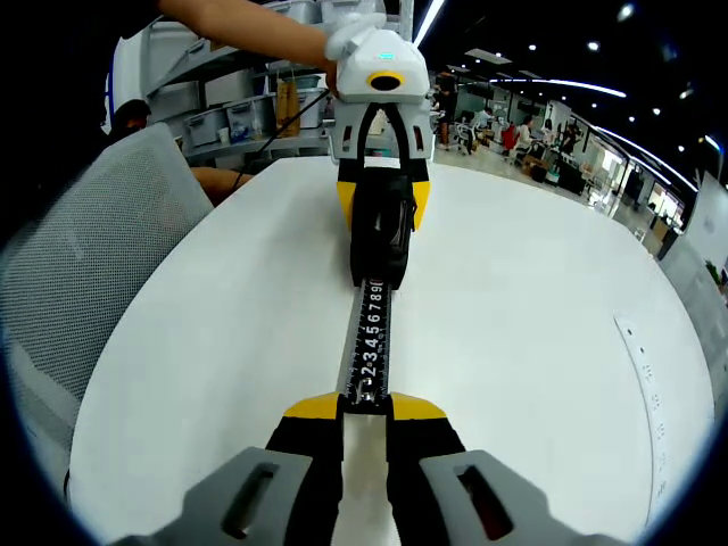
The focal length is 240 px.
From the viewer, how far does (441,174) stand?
449 millimetres

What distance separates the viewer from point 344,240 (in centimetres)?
25.5

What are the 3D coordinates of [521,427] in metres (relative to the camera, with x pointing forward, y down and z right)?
(0.115, 0.097, 0.102)

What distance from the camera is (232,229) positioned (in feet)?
0.891

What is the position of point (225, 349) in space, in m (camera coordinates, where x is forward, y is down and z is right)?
(0.151, 0.050, -0.107)

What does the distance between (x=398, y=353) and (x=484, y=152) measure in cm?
521.3

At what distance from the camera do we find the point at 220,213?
0.306 m

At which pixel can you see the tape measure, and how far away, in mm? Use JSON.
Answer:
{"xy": [380, 228], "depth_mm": 172}

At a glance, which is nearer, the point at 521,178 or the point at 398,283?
the point at 398,283

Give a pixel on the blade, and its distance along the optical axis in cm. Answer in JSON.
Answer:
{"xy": [369, 336], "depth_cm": 15.2}

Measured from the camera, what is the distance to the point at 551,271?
237mm

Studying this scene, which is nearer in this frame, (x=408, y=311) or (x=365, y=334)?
(x=365, y=334)

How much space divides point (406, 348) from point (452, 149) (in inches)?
177.08

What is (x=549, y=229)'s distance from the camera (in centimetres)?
32.4

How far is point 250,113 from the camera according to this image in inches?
37.51

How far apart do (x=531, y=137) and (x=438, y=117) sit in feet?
6.821

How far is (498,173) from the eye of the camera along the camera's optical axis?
296.5 cm

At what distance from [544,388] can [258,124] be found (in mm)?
1363
